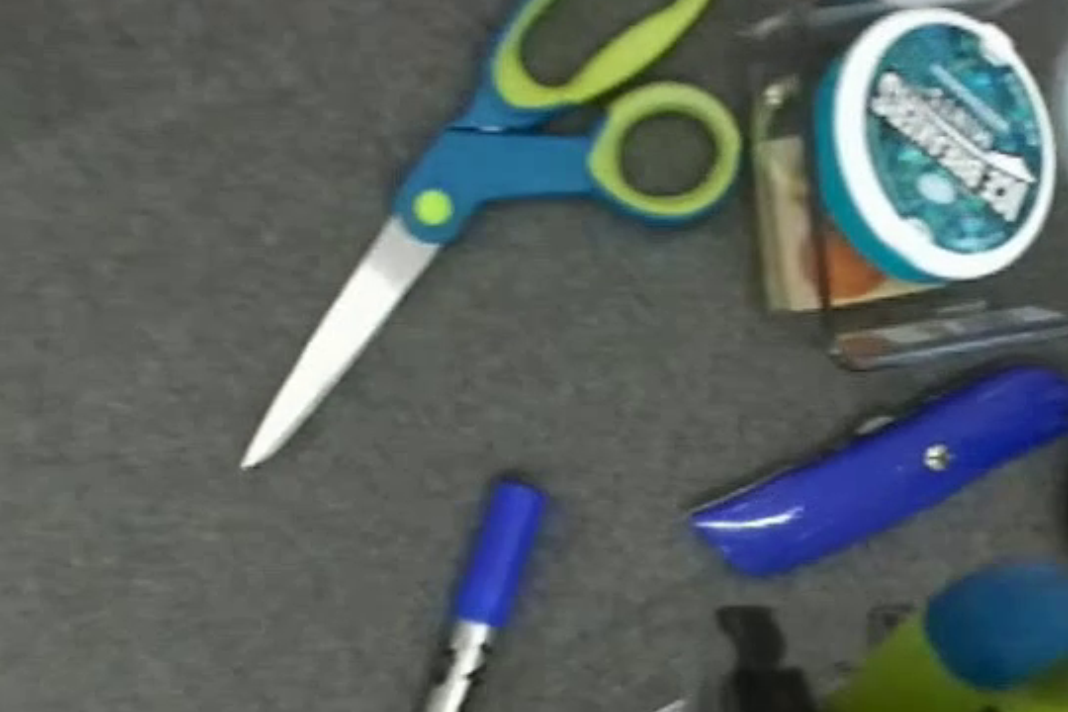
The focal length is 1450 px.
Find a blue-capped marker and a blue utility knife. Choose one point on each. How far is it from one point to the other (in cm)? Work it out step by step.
Blue-capped marker: at (515, 511), depth ≈ 44.3 cm
Blue utility knife: at (920, 451), depth ≈ 46.9 cm
Difference across the image ≈ 13.1 cm
Depth difference = 46.9 - 44.3 = 2.6 cm
Total distance = √(difference across the image² + depth difference²) = √(13.1² + 2.6²) = 13.4 cm
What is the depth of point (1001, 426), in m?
0.474
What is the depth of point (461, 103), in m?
0.425
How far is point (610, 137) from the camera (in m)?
0.425
